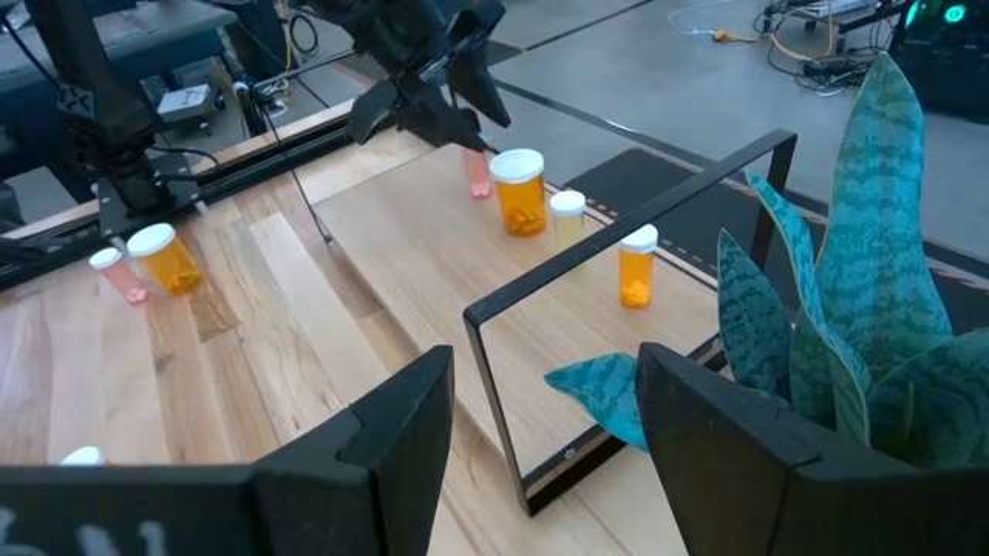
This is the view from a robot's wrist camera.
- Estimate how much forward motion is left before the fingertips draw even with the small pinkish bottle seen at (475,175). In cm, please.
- 40.9 centimeters.
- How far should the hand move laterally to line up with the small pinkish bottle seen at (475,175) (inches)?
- 1.5 inches left.
